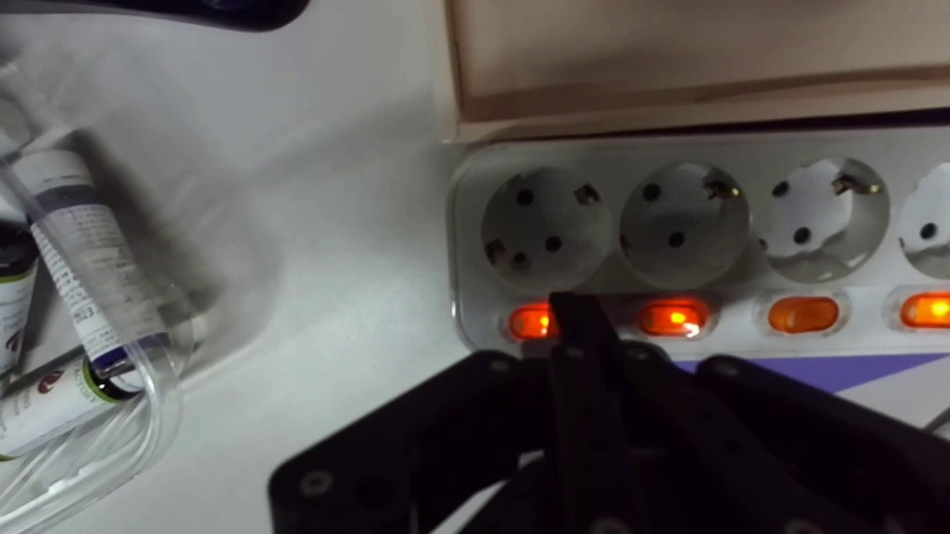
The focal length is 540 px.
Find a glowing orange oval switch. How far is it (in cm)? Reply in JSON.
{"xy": [528, 321], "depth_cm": 17.3}
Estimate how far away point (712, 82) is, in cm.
18.8
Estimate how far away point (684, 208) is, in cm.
17.7
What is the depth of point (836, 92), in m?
0.174
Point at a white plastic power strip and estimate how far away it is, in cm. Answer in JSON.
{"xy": [753, 279], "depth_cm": 16.9}
